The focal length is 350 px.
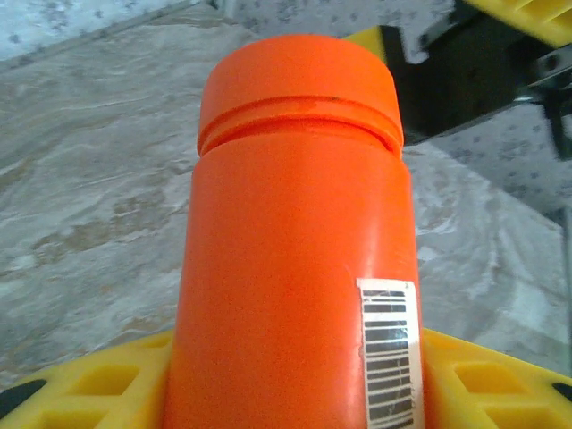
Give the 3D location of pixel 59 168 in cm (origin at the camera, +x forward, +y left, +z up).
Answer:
(33.0, 22.0, 4.4)

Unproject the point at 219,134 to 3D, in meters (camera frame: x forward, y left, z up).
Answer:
(0.071, 0.014, 0.016)

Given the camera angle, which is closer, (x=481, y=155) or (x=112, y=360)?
(x=112, y=360)

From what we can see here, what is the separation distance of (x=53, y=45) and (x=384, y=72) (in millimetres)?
503

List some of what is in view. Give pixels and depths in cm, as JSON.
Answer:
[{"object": "barcode label", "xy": [391, 353], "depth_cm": 5.8}]

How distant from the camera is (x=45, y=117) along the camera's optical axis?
1.177 feet

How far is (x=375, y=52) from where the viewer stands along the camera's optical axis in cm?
18.6

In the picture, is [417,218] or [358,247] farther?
[417,218]

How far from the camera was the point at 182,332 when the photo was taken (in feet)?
0.20

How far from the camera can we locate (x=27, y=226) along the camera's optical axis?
0.951ft

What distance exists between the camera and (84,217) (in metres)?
0.31

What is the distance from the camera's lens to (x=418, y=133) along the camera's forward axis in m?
0.19

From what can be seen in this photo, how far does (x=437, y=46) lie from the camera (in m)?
0.19

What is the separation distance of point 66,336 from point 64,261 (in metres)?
0.06

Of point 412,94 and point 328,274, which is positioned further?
point 412,94

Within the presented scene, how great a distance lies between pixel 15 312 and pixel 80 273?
0.160 feet

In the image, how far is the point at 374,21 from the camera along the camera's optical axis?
56.9cm

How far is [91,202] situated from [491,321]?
0.44 m
